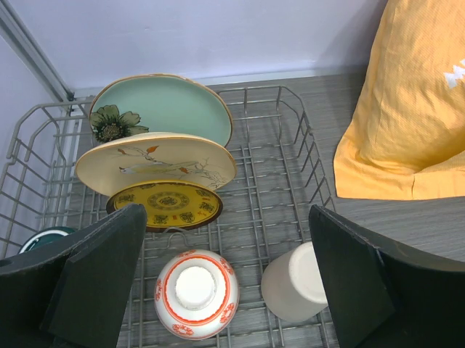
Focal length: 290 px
1. If you swept your gaze across the photo from one side edge to the other, which edge, right or left, should you start from to reach the cream speckled plate at column 120, row 163 as late as possible?
right
2. Which side of the pale green flower-marked plate at column 139, row 104 would you tap to send it away from the middle of the picture, left or right?
right
3. Tapping the pale green flower-marked plate at column 139, row 104 on its right edge sends it which way, away from the centre or toward the centre of the image?
away from the centre
4. The cream speckled plate at column 120, row 163 would vanish from the frame earliest under a pan in which direction, left or right?
right
